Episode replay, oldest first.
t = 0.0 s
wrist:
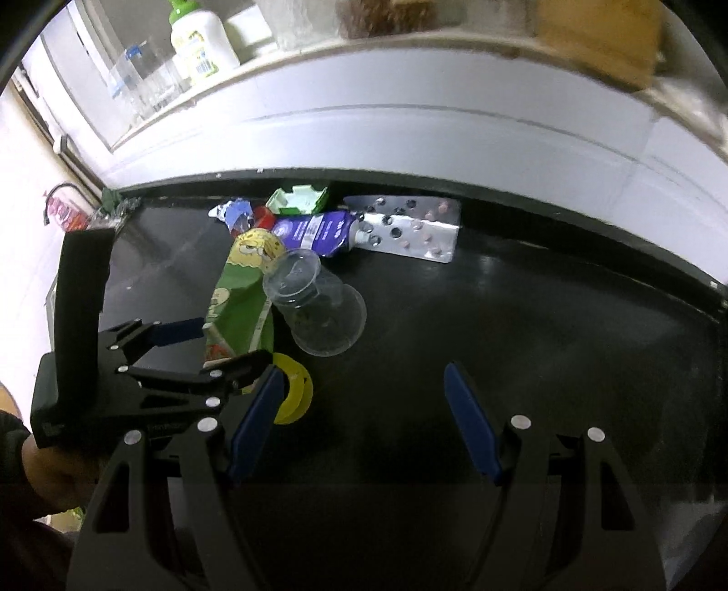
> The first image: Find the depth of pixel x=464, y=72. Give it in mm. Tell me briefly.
Maybe 134 mm.
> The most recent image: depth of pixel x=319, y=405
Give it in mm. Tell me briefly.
About 203 mm from the camera.
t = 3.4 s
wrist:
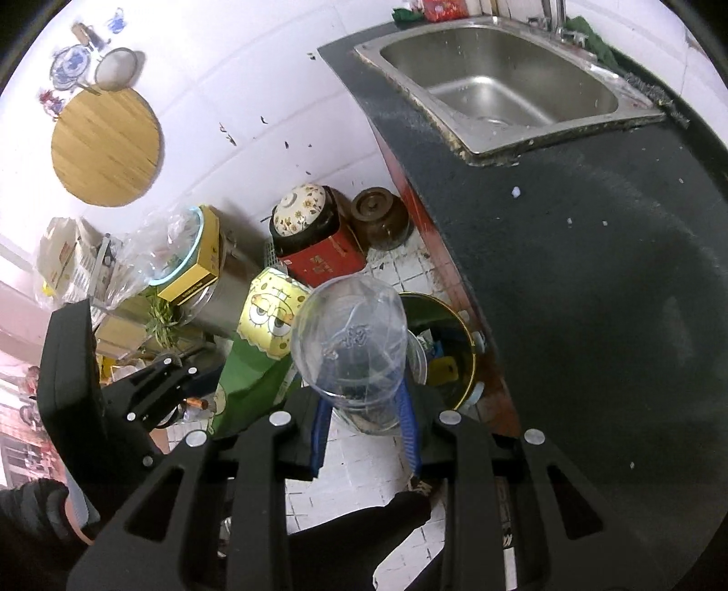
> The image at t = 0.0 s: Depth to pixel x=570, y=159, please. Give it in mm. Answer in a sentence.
Its depth is about 150 mm.
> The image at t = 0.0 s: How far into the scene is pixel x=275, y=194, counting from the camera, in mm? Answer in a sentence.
Pixel x=275, y=194 sits about 307 mm away.
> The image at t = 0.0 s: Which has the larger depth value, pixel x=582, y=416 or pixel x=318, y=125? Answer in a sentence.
It would be pixel x=318, y=125.
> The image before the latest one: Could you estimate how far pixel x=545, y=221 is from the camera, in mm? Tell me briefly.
Looks like 198 mm.
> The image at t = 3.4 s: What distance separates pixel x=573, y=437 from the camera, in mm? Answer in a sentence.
It's roughly 129 mm from the lens.
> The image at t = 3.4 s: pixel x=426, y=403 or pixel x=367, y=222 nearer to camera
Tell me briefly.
Pixel x=426, y=403, by the look of it.
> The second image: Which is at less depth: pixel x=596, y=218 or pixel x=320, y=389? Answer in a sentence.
It's pixel x=320, y=389.
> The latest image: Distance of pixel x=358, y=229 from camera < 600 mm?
No.
